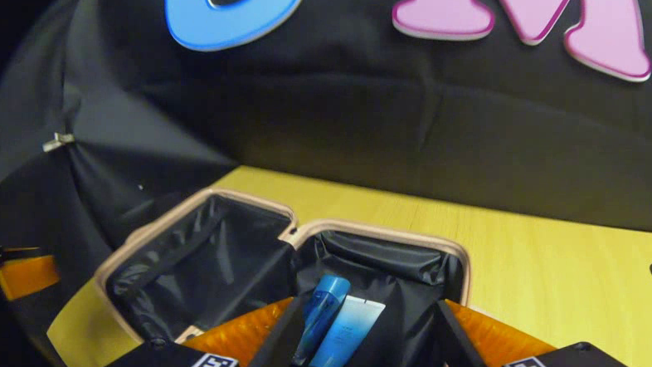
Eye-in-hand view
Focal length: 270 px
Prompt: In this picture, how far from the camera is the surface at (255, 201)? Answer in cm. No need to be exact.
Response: 42

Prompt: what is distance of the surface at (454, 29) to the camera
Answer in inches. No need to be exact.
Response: 9

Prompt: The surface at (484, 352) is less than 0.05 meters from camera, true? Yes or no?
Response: no

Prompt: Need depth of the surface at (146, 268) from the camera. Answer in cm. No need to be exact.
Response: 31

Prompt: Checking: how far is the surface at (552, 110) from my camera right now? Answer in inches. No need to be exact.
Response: 10

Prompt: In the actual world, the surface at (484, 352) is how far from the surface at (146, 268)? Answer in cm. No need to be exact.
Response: 41

